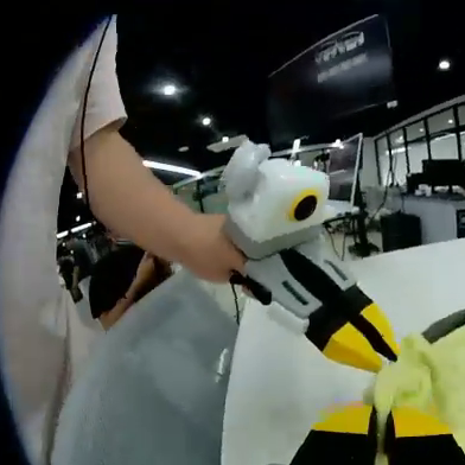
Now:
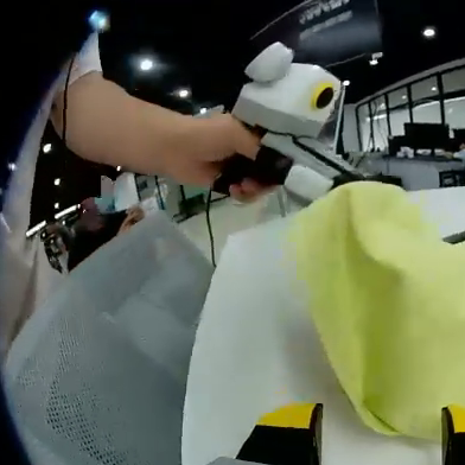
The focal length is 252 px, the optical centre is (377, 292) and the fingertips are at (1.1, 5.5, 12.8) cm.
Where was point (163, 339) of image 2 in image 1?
[188, 386]
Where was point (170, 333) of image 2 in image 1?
[195, 381]
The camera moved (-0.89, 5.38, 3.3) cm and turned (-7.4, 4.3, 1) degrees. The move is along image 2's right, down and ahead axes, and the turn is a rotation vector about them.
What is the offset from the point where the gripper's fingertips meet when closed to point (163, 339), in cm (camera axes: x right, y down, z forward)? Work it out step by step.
Match in image 1: (188, 386)
Lens distortion: too large to triangulate
Depth ≈ 18.9 cm
Right of the camera ≈ -22.4 cm
Down from the camera ≈ 5.0 cm
Offset = (right, down, depth) − fingertips = (-22.4, 5.0, 18.9) − (1.1, 5.5, 12.8) = (-23.5, -0.5, 6.1) cm
Between the fingers? no
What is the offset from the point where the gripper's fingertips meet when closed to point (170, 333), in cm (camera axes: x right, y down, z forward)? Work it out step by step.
Match in image 1: (195, 381)
Lens distortion: too large to triangulate
Depth ≈ 20.4 cm
Right of the camera ≈ -22.7 cm
Down from the camera ≈ 4.5 cm
Offset = (right, down, depth) − fingertips = (-22.7, 4.5, 20.4) − (1.1, 5.5, 12.8) = (-23.8, -1.0, 7.6) cm
Between the fingers? no
